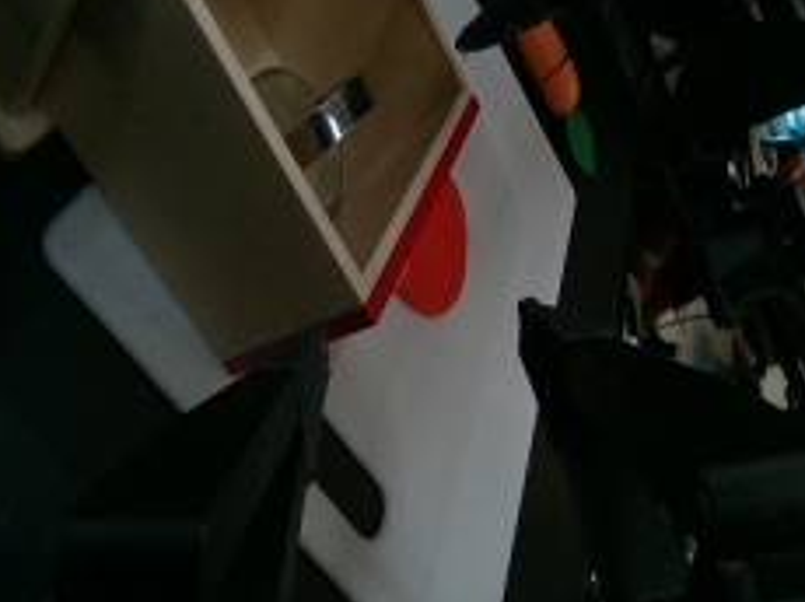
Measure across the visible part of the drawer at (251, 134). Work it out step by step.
Real span ≈ 14.3 cm
Endpoints: (118, 208), (436, 32)
Span in pixels = √((436 − 118)² + (208 − 32)²) = 363 px
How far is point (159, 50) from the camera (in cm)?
16.1
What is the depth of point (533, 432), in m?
0.38
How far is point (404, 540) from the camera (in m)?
0.28
